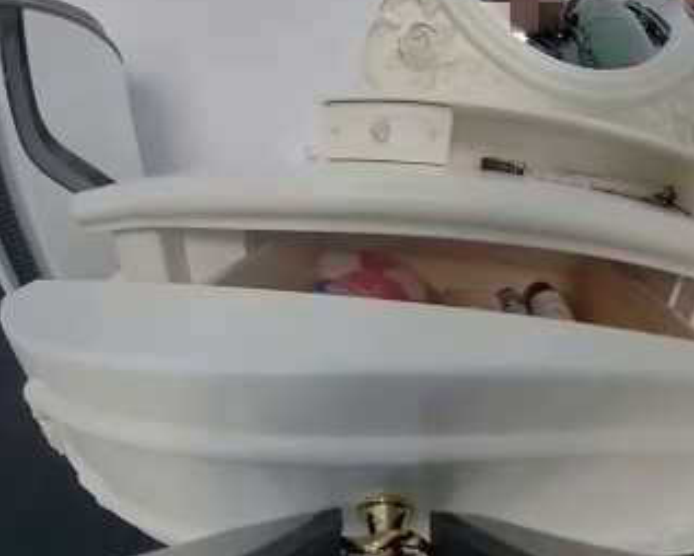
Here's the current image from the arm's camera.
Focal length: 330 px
Report the depth value at the point at (x=287, y=58). [mm] No need to be exact. Spell it out.
Five hundred sixty-three millimetres.
Give me the depth of the tiny gold knob at (x=386, y=541). [mm] No need to be exact. Spell it out.
Seventy-seven millimetres.
Range to the point at (x=498, y=397)? [mm] No need to be exact. Spell it out.
Seventy-six millimetres.
Tell me if the point at (x=489, y=386) is nearer to the camera than 40 millimetres.
No.
Identify the one closer to the camera: the point at (x=314, y=110) or the point at (x=178, y=204).
The point at (x=178, y=204).
distance camera the point at (x=522, y=541)
[mm] No need to be exact. Spell it out.
Fifty-nine millimetres.
Estimate depth: the point at (x=596, y=187). [mm] No need to be exact. Spell it out.
Four hundred forty-four millimetres.
How much distance lies between the point at (x=489, y=386) and the point at (x=522, y=541), point to point? [mm] No need to be exact. Spell it out.
Forty-two millimetres.
